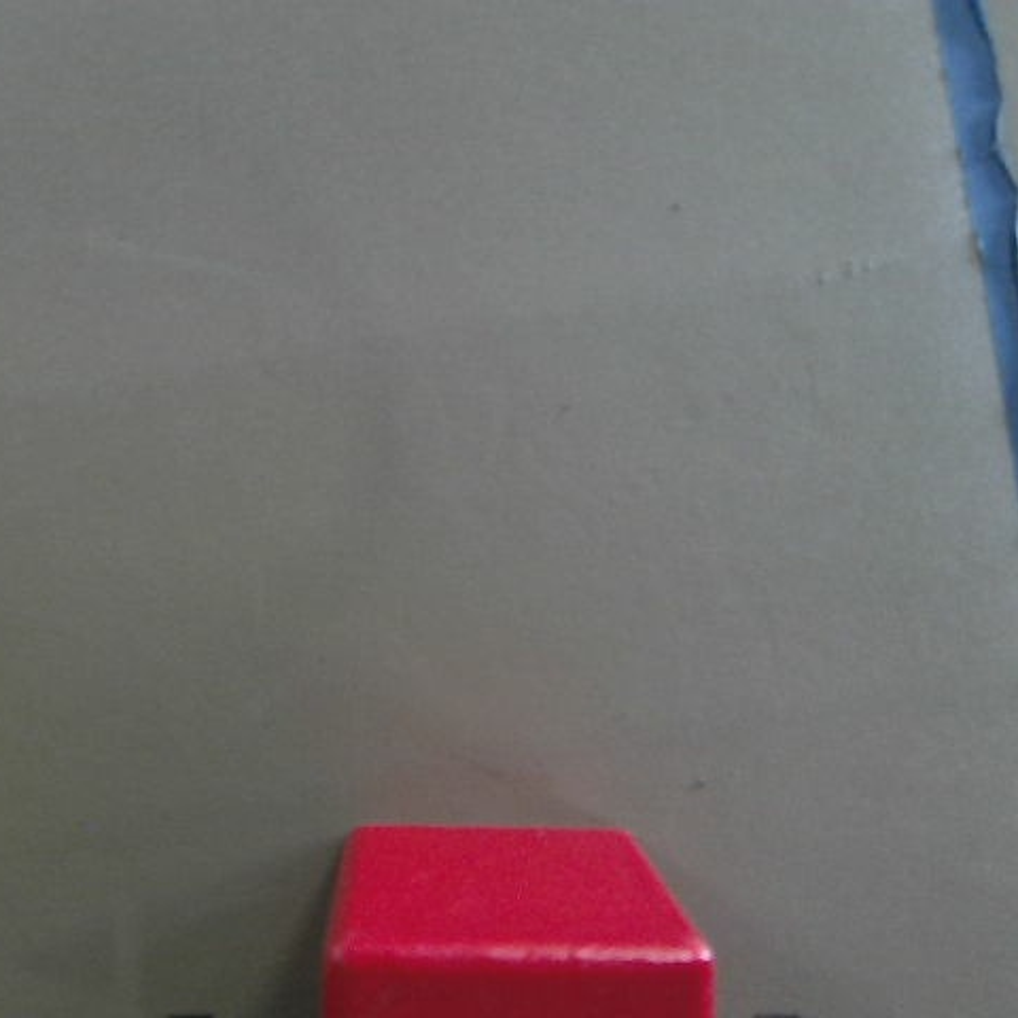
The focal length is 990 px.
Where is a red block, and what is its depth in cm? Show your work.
Pixel: (457, 921)
Edges: (331, 922), (690, 922)
Apparent span = 690 - 331 = 359 px
True span ≈ 4.9 cm
Distance = focal length * true span / apparent span = 990 * 4.9 / 359 = 13.5 cm
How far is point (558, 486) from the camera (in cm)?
17.2
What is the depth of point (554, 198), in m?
0.172
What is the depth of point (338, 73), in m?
0.172
